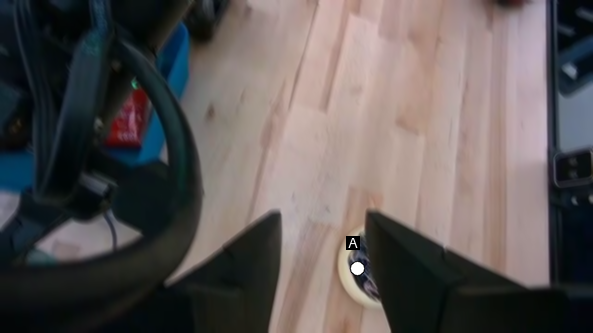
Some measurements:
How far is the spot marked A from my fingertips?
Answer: From the end effector fingertips to the spot marked A it is 20.3 cm.
